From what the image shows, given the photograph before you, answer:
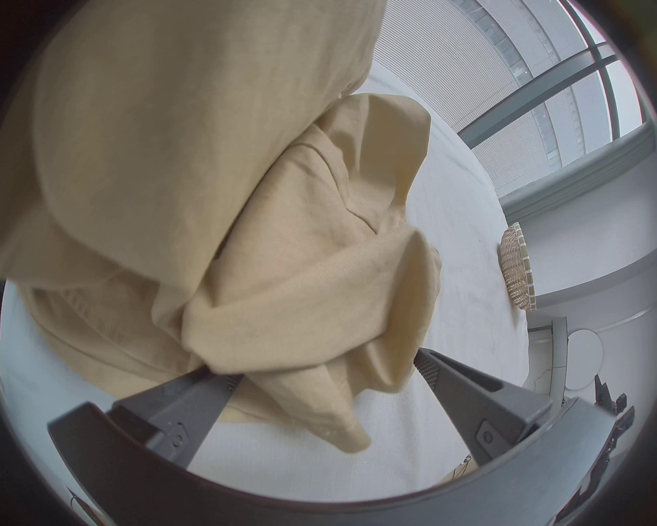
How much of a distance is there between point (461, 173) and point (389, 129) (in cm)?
51.9

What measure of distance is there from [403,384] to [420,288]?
5.8 centimetres

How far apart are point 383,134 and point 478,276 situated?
0.33 metres

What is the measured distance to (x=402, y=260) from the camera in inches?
3.19

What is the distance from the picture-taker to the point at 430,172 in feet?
0.93

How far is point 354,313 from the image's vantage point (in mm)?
73

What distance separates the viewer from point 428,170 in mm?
281

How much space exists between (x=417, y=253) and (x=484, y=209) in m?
0.63

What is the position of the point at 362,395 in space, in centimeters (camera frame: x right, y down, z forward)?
(2.7, 10.1, 11.4)

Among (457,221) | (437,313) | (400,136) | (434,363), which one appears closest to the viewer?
(434,363)

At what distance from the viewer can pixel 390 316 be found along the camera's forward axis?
0.298ft

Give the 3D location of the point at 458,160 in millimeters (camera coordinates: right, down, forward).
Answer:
(431, -337, 452)

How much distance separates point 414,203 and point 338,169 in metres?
0.18

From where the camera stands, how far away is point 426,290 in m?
0.08

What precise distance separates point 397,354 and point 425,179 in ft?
0.95

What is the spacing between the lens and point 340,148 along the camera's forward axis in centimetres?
8.4

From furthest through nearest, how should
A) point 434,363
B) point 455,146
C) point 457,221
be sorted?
point 455,146
point 457,221
point 434,363

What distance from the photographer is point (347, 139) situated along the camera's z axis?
8.2 centimetres

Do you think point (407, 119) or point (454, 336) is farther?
point (454, 336)

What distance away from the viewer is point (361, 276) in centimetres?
7.1

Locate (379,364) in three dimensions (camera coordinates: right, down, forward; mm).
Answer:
(30, 57, 89)

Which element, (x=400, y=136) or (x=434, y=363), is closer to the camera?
(x=434, y=363)
